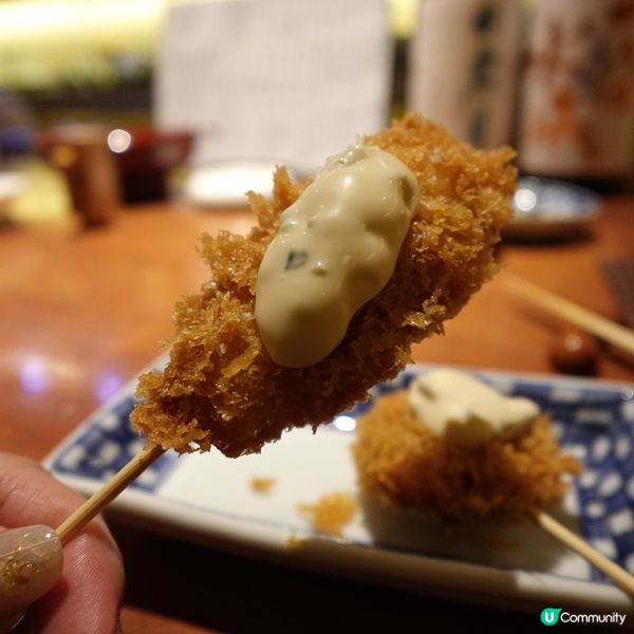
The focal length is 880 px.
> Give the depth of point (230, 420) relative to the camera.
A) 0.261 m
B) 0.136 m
B
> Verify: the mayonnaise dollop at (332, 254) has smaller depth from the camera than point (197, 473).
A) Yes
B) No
A
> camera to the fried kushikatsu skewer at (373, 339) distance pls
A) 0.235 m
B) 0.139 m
B
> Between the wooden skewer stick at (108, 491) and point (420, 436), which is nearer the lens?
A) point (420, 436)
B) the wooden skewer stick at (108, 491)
B
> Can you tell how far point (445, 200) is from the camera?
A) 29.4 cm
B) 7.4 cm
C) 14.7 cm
C
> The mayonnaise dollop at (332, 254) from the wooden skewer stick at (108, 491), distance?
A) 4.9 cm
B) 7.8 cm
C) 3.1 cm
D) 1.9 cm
A
